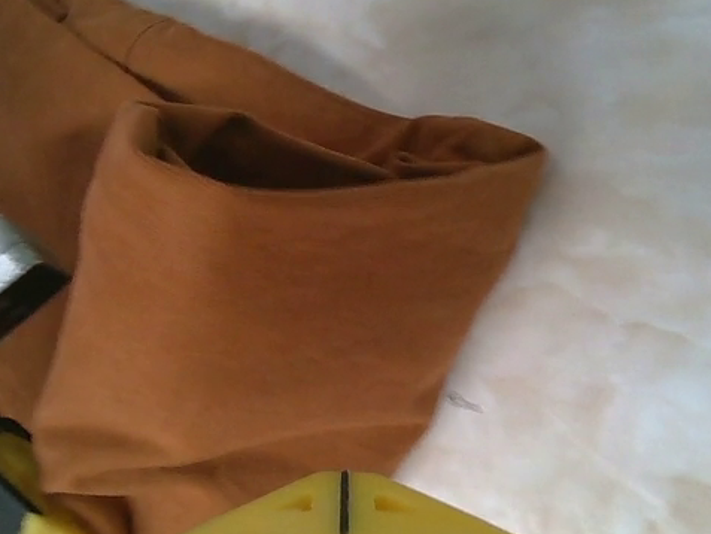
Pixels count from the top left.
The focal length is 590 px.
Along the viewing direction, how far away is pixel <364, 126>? approx. 9.0 inches
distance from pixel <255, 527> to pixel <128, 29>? approx. 10.5 inches
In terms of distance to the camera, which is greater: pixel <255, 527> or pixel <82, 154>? pixel <82, 154>
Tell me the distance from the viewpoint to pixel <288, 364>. approx. 6.3 inches
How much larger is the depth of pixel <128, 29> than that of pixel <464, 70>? approx. 2.1 inches
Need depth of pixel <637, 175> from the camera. approx. 7.6 inches
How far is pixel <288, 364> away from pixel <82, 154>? approx. 7.8 inches
